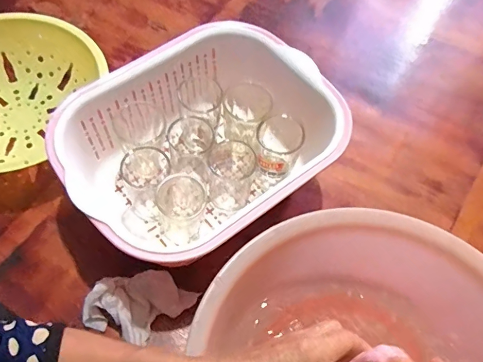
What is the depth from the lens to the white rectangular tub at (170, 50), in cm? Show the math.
Opposite edges: (81, 212), (308, 56)
True size across the view ≈ 32.9 cm
Size in the image = √((308 − 81)² + (212 − 56)²) = 275 px
Focal length ≈ 410 px
Distance = focal length × true size ÷ size in the image = 410 × 32.9 ÷ 275 = 49.1 cm
